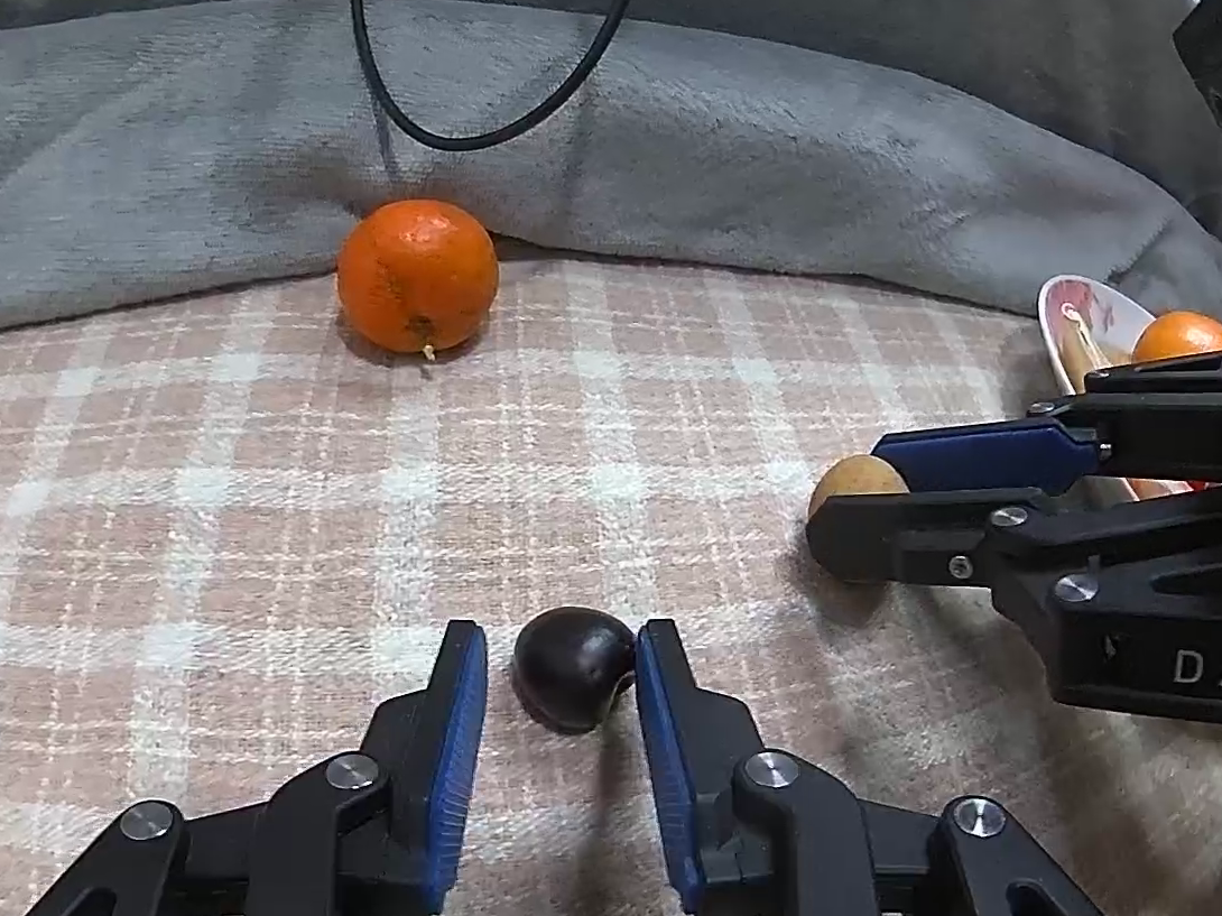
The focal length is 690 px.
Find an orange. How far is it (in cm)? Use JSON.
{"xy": [416, 267], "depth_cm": 15.5}
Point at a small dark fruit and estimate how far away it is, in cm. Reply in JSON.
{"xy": [572, 657], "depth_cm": 12.1}
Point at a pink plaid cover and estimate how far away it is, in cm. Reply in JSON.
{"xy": [55, 576], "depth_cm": 12.0}
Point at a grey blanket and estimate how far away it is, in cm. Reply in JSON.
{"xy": [204, 110], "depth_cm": 15.8}
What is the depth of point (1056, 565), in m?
0.09
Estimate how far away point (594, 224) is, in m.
0.20
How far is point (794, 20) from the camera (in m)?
0.20
